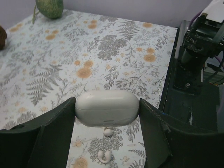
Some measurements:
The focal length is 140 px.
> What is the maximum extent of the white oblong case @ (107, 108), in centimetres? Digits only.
6.3
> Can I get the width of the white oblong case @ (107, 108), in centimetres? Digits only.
3.7
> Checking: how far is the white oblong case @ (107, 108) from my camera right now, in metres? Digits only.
0.131
